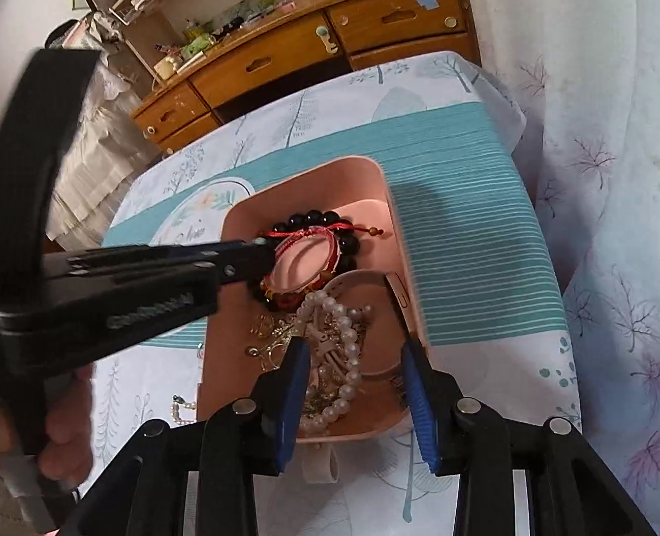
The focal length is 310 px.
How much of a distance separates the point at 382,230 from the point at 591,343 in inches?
11.47

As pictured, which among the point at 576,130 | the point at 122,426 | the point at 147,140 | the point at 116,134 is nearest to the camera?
the point at 122,426

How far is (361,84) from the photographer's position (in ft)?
1.173

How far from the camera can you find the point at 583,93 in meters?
0.229

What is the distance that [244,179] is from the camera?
34.8cm

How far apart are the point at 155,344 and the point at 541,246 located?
346 mm

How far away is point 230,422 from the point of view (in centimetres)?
7.1

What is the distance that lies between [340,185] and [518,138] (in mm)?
348

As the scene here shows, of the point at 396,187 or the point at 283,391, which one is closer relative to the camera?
the point at 283,391

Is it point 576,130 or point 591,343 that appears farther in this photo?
point 576,130

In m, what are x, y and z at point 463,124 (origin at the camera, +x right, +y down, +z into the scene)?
(0.120, -0.133, 0.246)

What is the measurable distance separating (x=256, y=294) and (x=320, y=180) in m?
0.098

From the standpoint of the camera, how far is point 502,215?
0.187 m

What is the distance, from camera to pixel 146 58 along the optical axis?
0.943 m

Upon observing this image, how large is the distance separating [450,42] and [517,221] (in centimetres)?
74.6

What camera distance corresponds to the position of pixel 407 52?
2.221 ft

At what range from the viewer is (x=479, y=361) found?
0.151 m

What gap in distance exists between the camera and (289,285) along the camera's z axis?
9.15 inches

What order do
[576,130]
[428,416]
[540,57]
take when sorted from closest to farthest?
[428,416] < [576,130] < [540,57]

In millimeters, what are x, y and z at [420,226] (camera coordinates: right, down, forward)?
(63, -29, 211)

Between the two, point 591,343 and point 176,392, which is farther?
point 591,343

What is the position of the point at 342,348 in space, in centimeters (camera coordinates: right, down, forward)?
(0.6, 4.2, 15.9)

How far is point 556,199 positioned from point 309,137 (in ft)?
1.268
